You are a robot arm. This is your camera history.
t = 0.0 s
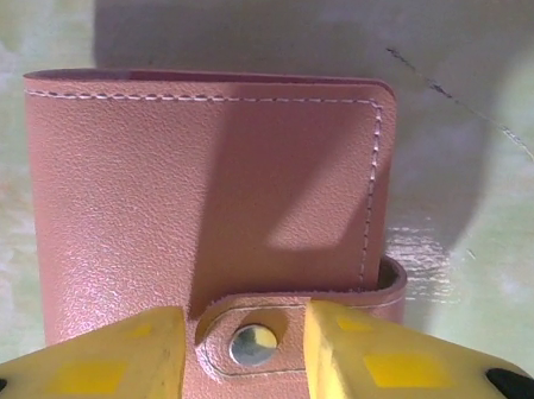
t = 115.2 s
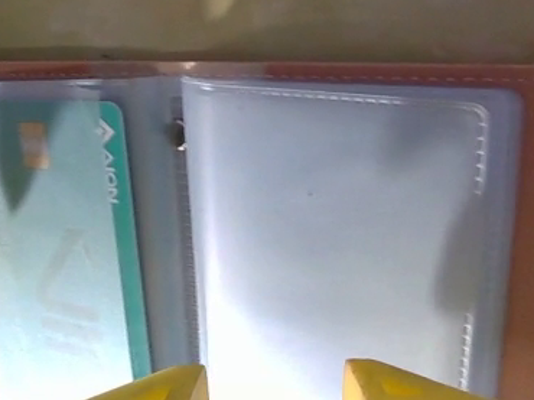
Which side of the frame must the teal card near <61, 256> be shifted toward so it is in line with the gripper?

right

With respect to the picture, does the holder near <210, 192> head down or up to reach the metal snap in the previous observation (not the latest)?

down

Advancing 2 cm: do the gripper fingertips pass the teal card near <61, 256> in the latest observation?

no

